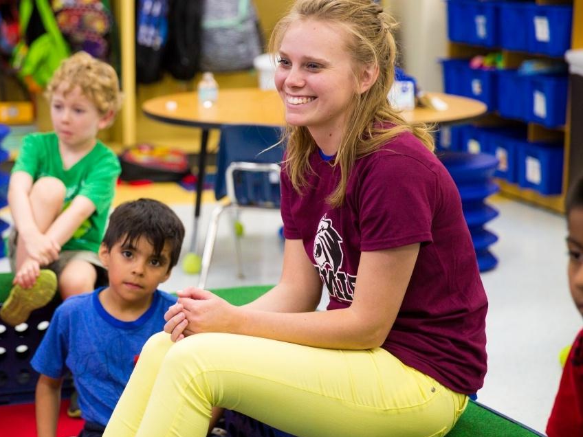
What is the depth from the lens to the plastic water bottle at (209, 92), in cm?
444.1
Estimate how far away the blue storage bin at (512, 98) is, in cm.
525.0
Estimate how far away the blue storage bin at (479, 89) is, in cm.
547.7
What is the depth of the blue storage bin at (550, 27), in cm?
487.1
